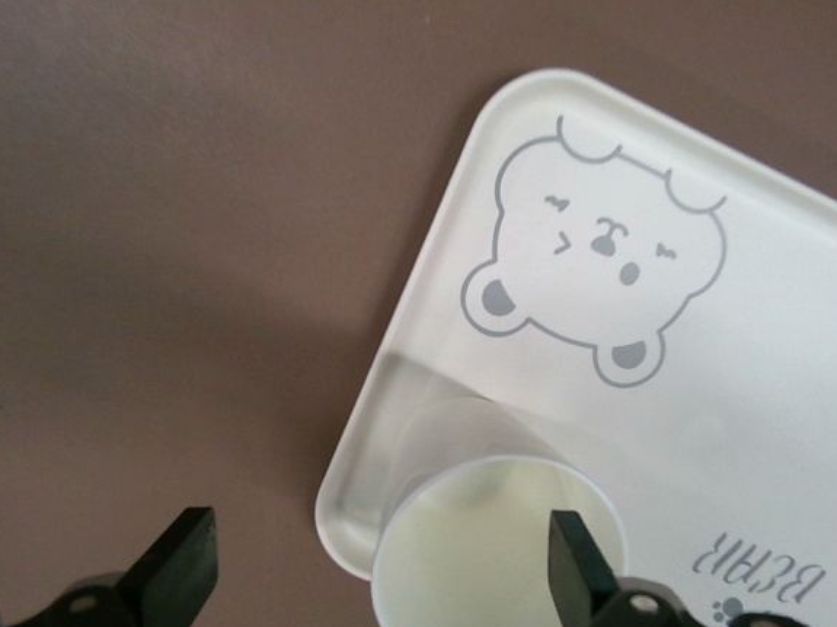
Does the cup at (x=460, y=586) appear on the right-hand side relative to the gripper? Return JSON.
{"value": true}
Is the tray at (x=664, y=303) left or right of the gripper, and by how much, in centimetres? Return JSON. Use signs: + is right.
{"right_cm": 11.4}
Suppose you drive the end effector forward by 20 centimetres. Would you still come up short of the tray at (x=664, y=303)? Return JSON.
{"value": false}
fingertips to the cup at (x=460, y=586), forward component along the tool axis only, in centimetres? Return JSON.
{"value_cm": 3.1}
